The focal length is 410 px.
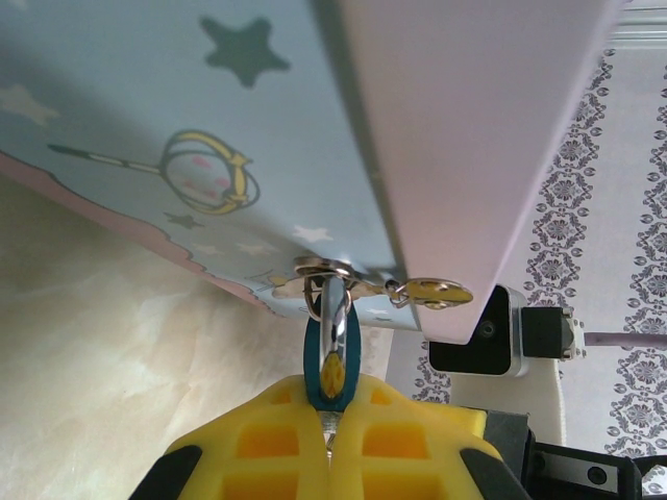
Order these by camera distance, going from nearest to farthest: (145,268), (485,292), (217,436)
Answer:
(217,436) < (485,292) < (145,268)

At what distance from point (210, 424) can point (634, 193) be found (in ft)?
2.242

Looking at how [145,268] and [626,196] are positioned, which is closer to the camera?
[145,268]

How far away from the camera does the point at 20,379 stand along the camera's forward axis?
0.084 metres

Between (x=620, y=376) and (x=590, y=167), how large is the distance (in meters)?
0.298

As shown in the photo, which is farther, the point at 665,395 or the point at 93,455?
the point at 665,395

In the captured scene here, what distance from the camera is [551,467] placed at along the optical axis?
15.2 centimetres

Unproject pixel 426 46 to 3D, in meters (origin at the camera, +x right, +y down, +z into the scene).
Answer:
(0.009, -0.018, 0.035)

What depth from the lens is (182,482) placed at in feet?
0.180

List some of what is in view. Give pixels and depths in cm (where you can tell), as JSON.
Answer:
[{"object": "padlock", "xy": [330, 360], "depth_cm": 7.6}, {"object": "wire ring", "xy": [334, 310]}, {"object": "pale-blue tin", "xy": [207, 116]}]

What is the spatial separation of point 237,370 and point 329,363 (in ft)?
0.349

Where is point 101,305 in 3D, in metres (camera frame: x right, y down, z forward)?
(-0.056, 0.013, 0.101)

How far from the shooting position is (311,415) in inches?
2.94

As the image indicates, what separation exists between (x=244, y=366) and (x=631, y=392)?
60.6cm

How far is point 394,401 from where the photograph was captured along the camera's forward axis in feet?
0.263

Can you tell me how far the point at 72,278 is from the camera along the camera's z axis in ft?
0.303

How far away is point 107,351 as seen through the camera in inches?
4.13

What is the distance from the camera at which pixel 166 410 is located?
5.15 inches
